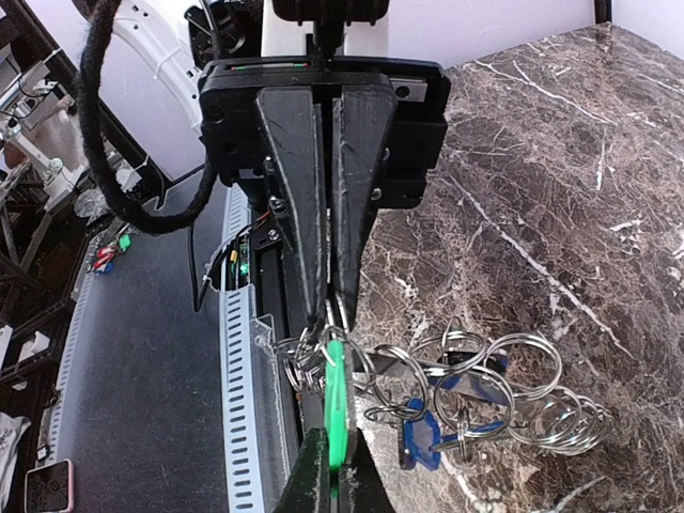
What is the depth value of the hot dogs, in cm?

Not in the image

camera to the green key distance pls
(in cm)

8.2 cm

